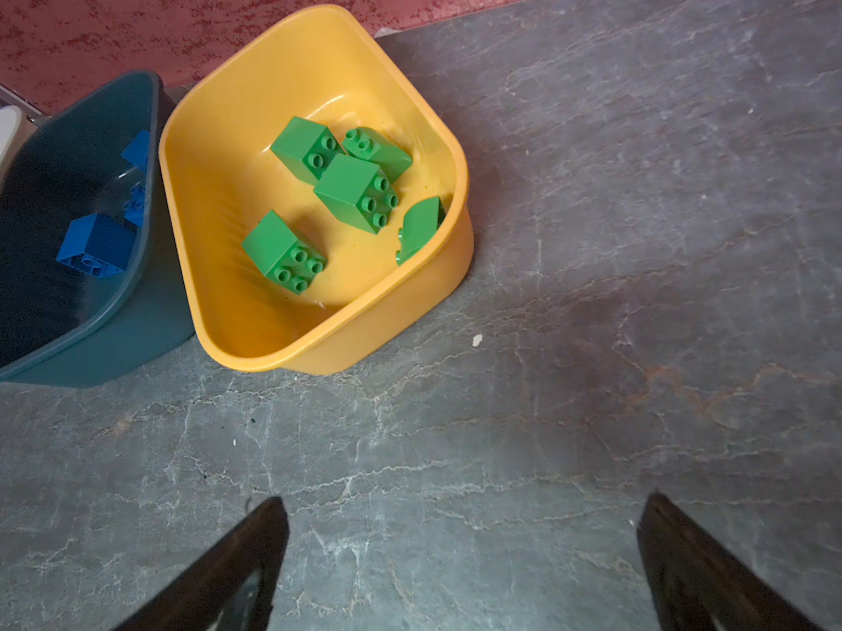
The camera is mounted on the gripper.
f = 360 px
(1) Would the green brick at pixel 287,258 mostly fit inside a crop of the image's left half?
Solution: Yes.
(2) Would tapping the green brick at pixel 287,258 from the left move it closer to the middle of the image?
Solution: Yes.
